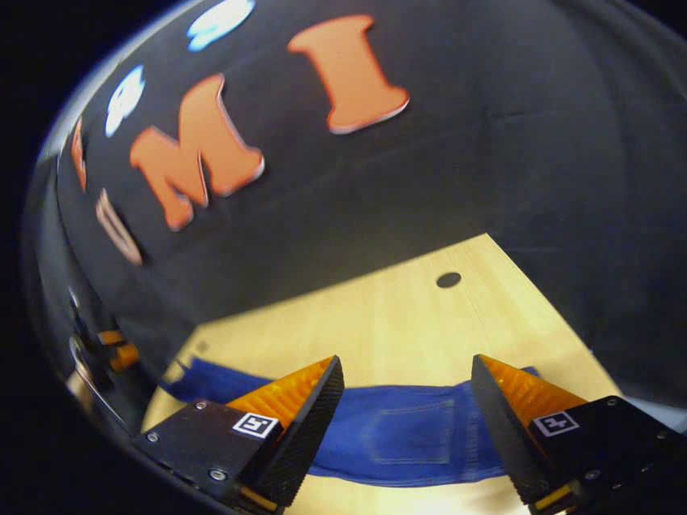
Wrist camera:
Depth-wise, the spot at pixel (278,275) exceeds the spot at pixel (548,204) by 0.250 m.
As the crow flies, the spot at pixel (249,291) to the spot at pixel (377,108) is 0.671 m.
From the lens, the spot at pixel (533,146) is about 0.400 m away.
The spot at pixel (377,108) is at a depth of 0.425 m.
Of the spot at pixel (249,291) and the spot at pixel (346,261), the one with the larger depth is the spot at pixel (249,291).
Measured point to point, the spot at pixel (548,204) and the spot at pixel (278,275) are 0.750 m apart.
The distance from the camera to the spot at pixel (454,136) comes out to 0.438 m.
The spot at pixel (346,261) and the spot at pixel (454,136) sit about 0.426 m from each other.
